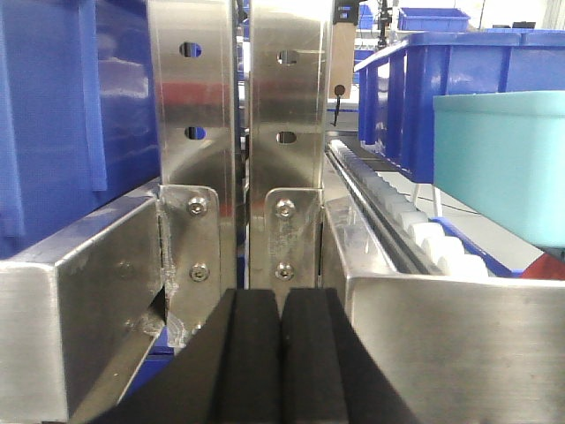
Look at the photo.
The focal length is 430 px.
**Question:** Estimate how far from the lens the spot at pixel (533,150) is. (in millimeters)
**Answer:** 294 mm

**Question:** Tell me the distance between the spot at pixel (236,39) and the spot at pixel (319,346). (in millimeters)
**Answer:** 205 mm

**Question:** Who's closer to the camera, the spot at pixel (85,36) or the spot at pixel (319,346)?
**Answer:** the spot at pixel (319,346)

